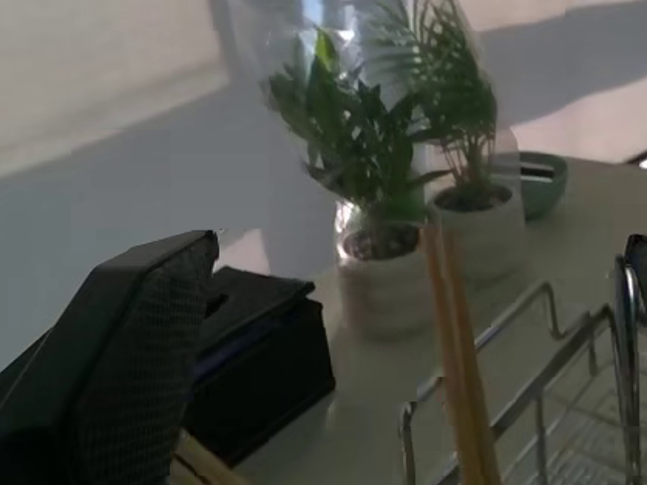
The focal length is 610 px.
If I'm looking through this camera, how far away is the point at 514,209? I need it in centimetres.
60
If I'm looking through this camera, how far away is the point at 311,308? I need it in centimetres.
46
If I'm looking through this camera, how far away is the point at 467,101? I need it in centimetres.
56
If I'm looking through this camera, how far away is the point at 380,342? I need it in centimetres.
54
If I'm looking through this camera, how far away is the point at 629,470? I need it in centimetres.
30
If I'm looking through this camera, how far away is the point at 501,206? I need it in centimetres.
58
